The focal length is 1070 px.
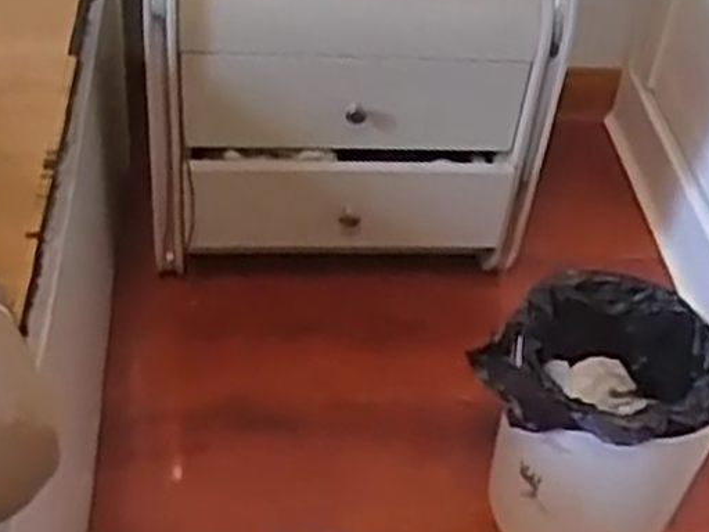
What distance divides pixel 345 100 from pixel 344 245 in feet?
0.683

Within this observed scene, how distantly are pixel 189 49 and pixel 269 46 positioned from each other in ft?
0.310

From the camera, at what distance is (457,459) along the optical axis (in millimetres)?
1342

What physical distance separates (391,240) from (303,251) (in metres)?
0.126

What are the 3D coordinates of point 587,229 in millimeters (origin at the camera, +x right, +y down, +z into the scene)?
(329, -52, 1500)

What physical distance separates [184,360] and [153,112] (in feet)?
1.173

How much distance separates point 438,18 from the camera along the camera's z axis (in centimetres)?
133.5

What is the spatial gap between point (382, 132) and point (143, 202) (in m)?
0.327

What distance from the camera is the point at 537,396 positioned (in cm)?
101.7

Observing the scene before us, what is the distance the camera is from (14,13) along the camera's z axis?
4.151 ft

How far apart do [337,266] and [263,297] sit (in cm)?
10.8

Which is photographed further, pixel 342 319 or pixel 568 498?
pixel 342 319

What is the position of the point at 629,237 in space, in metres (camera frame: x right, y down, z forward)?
(0.407, -0.042, 1.577)

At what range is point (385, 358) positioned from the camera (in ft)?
4.542

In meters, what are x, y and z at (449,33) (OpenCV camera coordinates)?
(0.122, -0.297, 1.356)

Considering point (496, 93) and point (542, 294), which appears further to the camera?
point (496, 93)

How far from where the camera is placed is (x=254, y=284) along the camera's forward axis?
1462mm

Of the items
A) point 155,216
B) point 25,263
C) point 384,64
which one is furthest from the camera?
point 155,216

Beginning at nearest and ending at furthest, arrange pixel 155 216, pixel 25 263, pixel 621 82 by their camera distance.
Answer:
pixel 25 263, pixel 155 216, pixel 621 82

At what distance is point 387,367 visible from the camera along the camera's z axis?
1372mm

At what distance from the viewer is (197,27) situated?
4.012 feet

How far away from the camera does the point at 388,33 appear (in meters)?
1.349

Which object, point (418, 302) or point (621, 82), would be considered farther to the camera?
point (621, 82)
